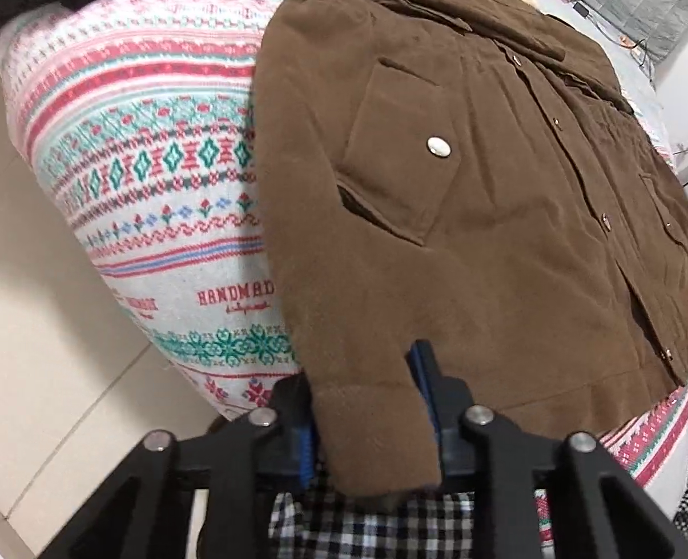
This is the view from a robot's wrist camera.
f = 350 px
**Question:** Compute the depth of the large brown corduroy jacket at [473, 201] in camera coordinates. In centimeters, please. Round it. Just the number.
**Answer:** 18

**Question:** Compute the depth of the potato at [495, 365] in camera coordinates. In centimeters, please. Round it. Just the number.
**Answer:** Not in view.

**Question:** Give me the range from the camera to the spot at pixel [545, 127]. In centimeters, please. Round it. Just the number.
**Answer:** 23

**Question:** Can you estimate how far the spot at pixel [95, 190] is from the spot at pixel [372, 200], in centimeters? Round it. Just the number.
**Answer:** 14

